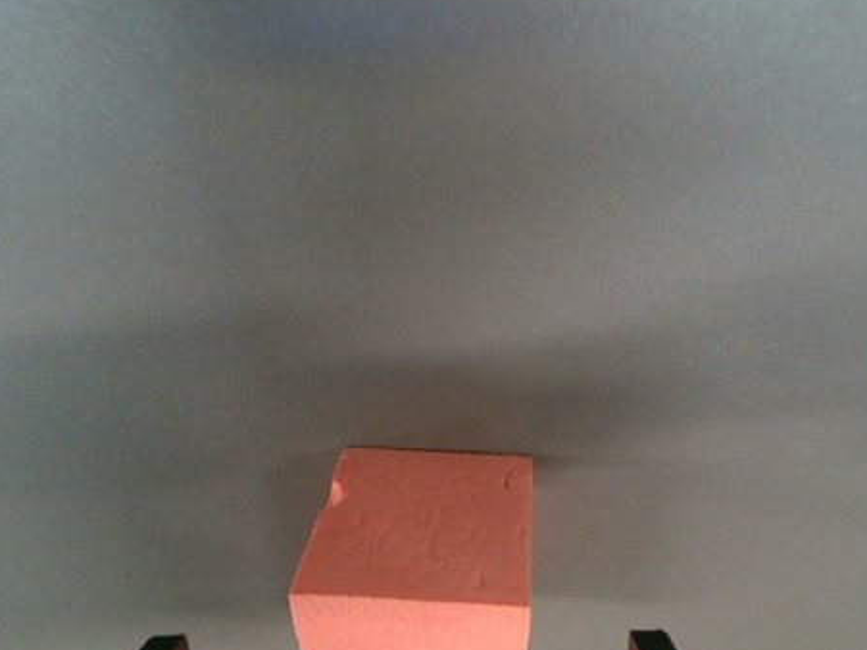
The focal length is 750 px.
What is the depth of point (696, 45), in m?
0.17
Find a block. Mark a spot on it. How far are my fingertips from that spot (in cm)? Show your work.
Where the fingertips would meet: at (411, 645), depth ≈ 16.4 cm
Block: at (414, 599), depth ≈ 18.9 cm
Forward = object depth − fingertip depth = 18.9 − 16.4 = 2.5 cm
Right of the fingertips ≈ -0.1 cm
Down from the fingertips ≈ -0.3 cm
Total distance = √(forward² + right² + down²) = √(2.5² + (-0.1)² + (-0.3)²) = 2.5 cm
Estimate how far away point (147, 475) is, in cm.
25.4
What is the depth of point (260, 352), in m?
0.23
